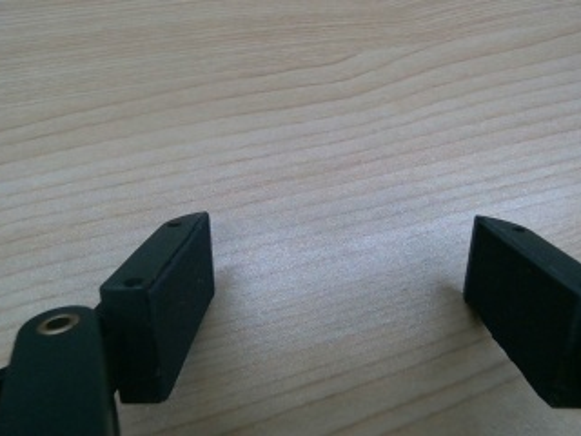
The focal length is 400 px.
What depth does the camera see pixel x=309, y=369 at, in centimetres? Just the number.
10.0
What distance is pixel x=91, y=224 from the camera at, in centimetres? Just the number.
12.1
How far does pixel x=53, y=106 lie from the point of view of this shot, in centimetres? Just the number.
14.4
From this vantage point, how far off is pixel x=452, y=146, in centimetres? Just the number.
13.3
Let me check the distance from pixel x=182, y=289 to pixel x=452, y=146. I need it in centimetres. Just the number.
10.2
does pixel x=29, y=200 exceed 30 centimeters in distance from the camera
No.
